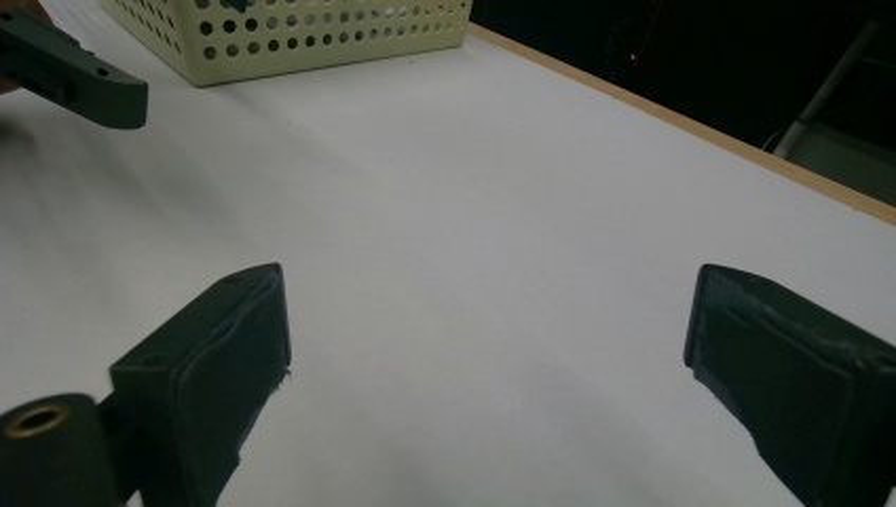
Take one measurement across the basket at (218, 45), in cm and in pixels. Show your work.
Real size ≈ 27.0 cm
Edges: (142, 43), (459, 43)
Size in pixels = 459 − 142 = 317 px
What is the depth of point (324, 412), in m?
0.149
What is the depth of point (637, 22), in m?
1.610
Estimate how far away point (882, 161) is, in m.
1.275
